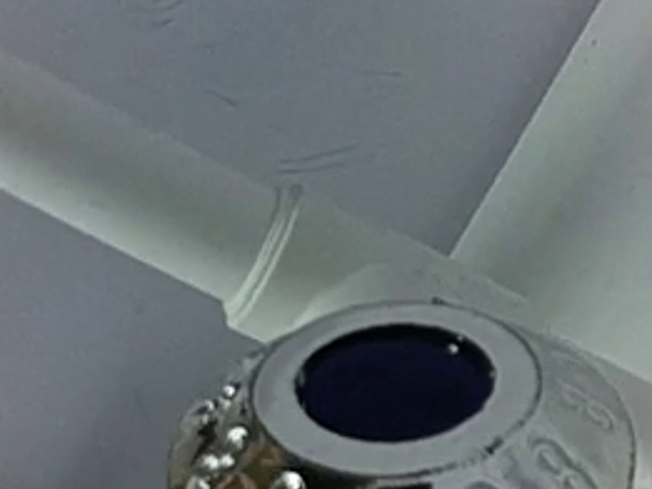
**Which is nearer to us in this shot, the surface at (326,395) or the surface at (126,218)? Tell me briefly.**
The surface at (326,395), it seems.

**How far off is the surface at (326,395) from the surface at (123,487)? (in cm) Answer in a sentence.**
My estimate is 60.7 cm.

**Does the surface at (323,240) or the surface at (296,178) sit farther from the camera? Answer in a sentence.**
The surface at (296,178) is further.

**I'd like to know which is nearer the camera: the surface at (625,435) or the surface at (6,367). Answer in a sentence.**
It looks like the surface at (625,435) is nearer.

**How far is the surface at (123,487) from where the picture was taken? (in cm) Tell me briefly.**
Roughly 62.9 cm.

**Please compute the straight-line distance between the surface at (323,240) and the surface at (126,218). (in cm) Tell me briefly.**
Somewhere around 3.9 cm.

